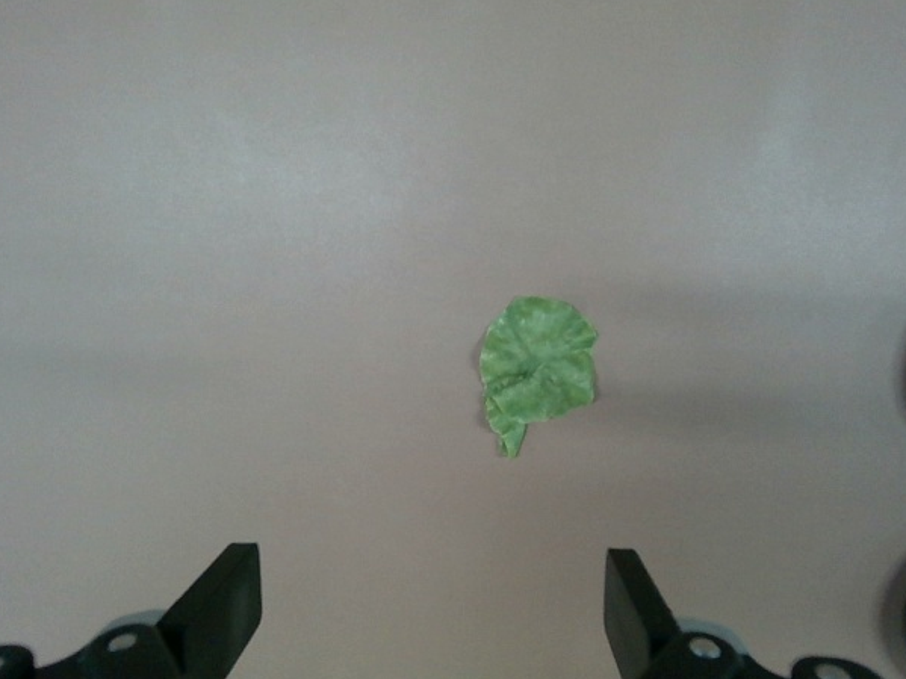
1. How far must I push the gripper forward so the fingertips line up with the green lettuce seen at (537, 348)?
Around 35.3 centimeters to go.
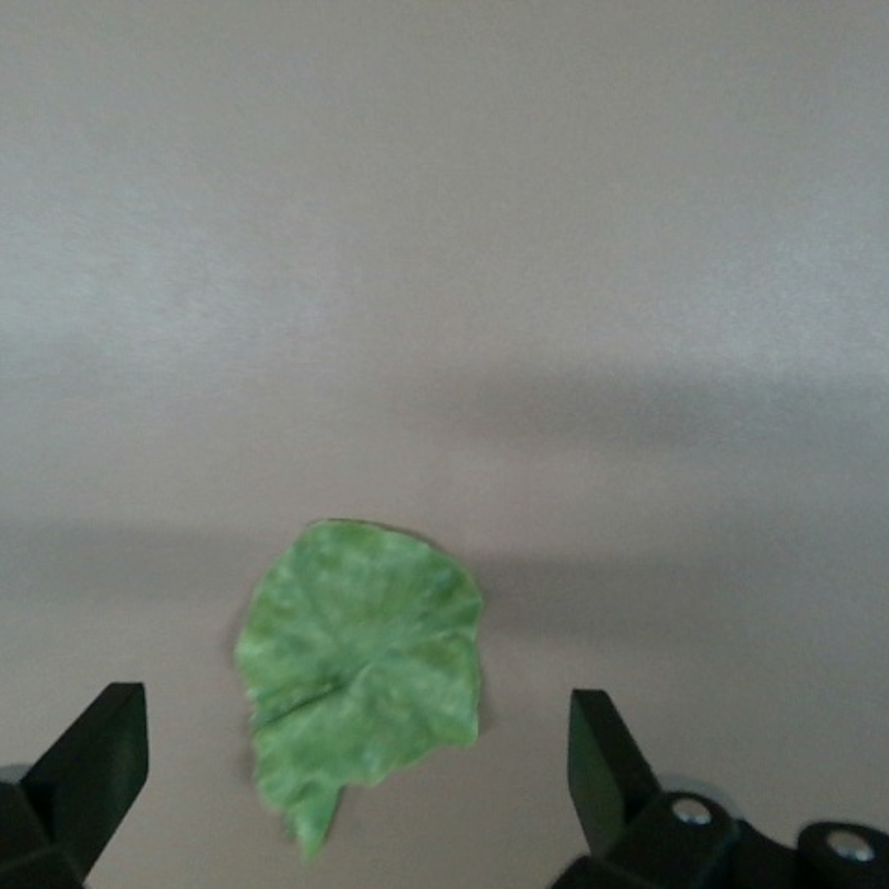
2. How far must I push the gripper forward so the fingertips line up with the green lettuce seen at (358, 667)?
Around 13.1 centimeters to go.
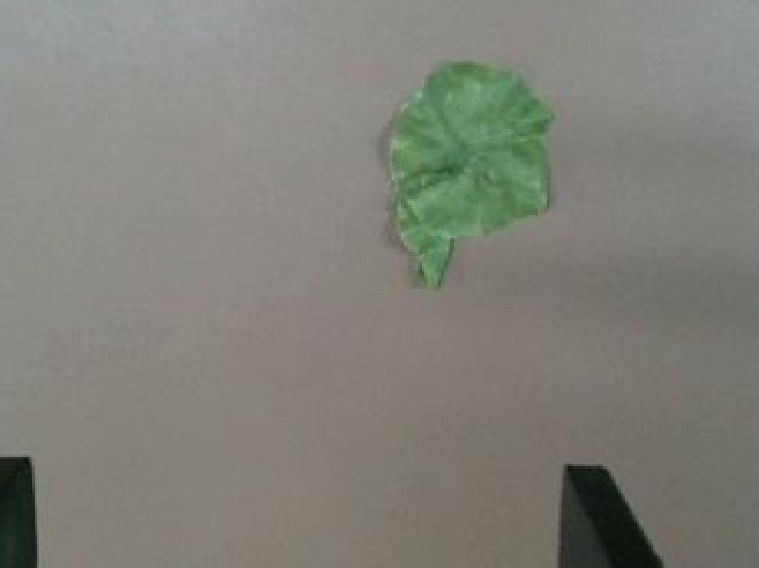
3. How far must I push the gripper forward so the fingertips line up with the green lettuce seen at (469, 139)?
Around 40.7 centimeters to go.
